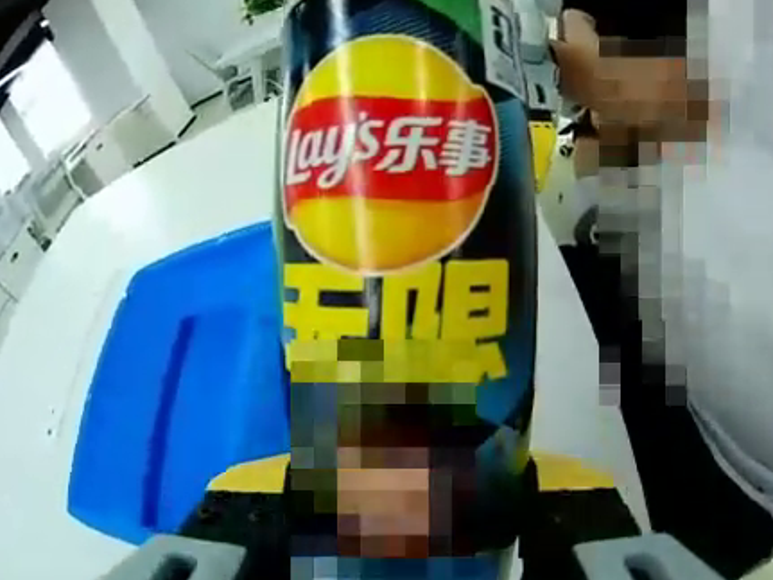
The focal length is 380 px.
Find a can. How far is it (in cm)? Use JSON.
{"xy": [404, 209], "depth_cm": 6.7}
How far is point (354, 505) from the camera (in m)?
0.07
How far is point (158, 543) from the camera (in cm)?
4.8
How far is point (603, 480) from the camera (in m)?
0.08
